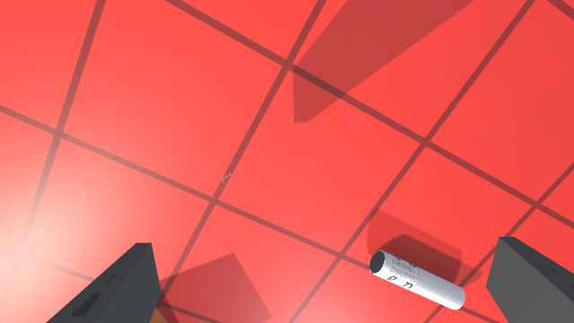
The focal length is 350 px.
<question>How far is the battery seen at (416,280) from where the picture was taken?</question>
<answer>14.7 cm.</answer>
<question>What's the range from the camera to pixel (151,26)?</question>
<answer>11.1 cm.</answer>
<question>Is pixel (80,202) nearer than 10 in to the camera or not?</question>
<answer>Yep.</answer>
